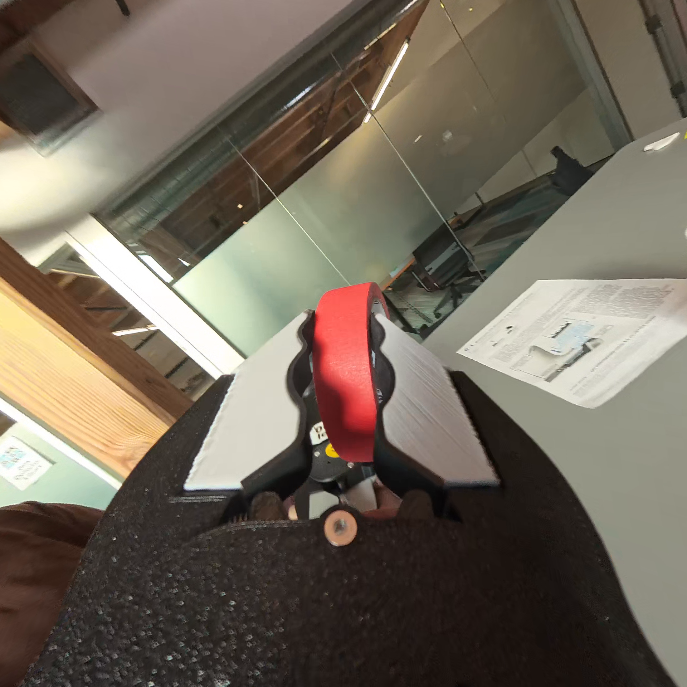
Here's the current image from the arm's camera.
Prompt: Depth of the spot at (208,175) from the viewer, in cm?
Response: Maybe 186.6 cm.

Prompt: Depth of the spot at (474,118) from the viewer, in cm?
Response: Maybe 223.3 cm.

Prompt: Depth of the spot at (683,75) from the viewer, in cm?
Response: Maybe 268.0 cm.

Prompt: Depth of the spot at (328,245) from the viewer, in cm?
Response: Maybe 209.0 cm.

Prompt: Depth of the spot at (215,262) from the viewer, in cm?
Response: Maybe 191.8 cm.

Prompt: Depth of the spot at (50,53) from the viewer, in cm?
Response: Maybe 152.7 cm.

